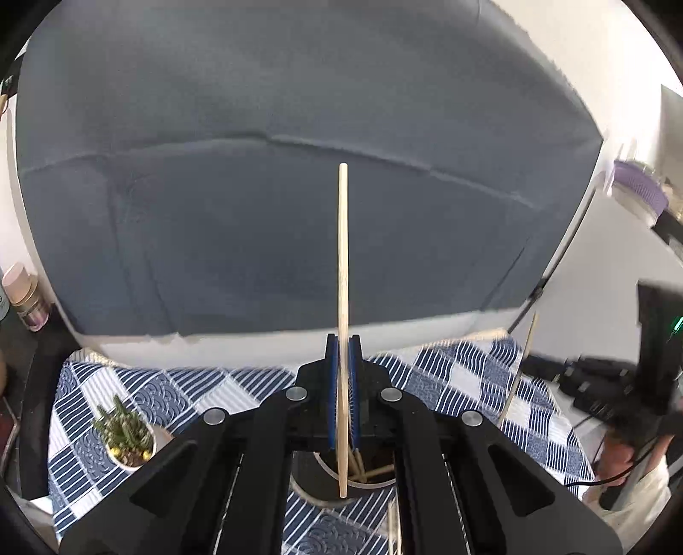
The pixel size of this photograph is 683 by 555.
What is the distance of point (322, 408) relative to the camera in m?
0.078

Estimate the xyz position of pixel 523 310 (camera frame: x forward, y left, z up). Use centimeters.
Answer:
(76.8, -65.5, -11.5)

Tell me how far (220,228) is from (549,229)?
2.352 ft

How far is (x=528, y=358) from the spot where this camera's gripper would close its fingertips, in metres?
0.174

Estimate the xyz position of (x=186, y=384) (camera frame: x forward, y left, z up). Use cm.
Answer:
(32.0, 22.8, -15.9)

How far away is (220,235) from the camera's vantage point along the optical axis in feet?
0.965

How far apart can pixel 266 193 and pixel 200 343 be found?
0.291m

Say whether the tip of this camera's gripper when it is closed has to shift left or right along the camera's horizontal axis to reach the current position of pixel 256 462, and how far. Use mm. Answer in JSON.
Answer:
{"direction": "left", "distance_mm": 20}

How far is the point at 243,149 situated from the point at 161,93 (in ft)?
0.383

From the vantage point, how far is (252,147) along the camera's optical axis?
0.240m

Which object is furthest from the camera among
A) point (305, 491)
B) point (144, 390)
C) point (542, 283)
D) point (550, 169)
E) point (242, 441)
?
point (542, 283)

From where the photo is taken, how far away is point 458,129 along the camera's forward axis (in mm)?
287

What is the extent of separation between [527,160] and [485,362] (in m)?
0.429

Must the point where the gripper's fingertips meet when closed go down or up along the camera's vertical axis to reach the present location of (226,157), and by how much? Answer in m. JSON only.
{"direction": "up", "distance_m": 0.162}

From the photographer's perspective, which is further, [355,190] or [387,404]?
[355,190]

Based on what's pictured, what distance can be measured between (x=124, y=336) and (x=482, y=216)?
66.8cm

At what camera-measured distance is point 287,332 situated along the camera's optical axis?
0.450 metres

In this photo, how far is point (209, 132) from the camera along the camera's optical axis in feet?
0.701

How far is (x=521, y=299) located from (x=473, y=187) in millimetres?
540

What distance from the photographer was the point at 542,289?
697 mm

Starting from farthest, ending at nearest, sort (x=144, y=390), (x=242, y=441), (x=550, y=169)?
(x=550, y=169) → (x=144, y=390) → (x=242, y=441)

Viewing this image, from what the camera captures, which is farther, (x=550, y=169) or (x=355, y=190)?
(x=550, y=169)

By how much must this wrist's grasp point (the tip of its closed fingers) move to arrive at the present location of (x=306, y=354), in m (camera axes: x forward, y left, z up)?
(0.350, 0.063, -0.110)

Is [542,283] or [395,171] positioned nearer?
[395,171]

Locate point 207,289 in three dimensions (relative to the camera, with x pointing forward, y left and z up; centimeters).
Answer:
(34.0, 18.8, -1.6)

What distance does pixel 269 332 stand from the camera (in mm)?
438

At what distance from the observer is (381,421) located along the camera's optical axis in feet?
0.239
